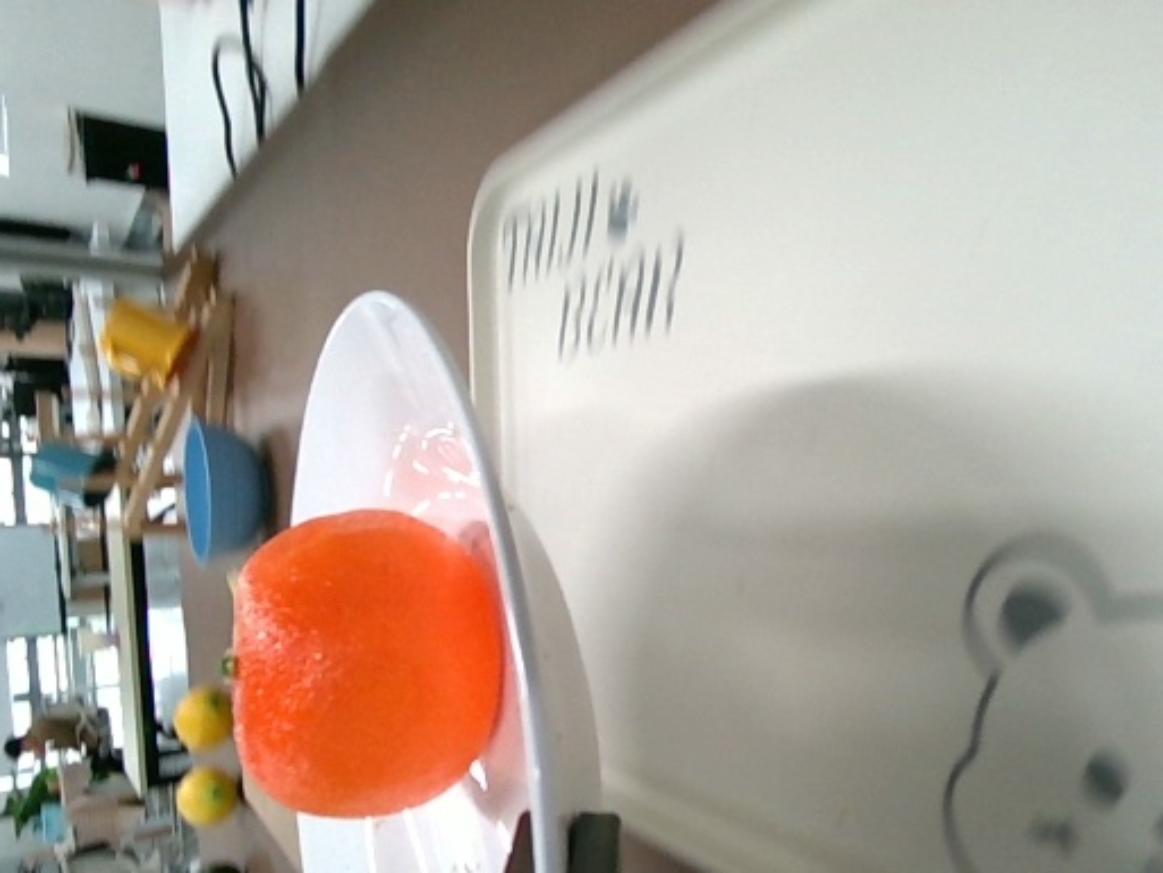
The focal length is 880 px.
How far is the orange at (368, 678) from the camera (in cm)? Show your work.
Physical size ≈ 6.9 cm
Edge pixels: (368, 511), (368, 812)
Size in pixels = 812 - 511 = 301 px
Distance from the camera = focal length * physical size / size in pixels = 880 * 6.9 / 301 = 20.2 cm
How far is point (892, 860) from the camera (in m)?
0.24
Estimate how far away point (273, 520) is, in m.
0.80
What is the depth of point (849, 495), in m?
0.24
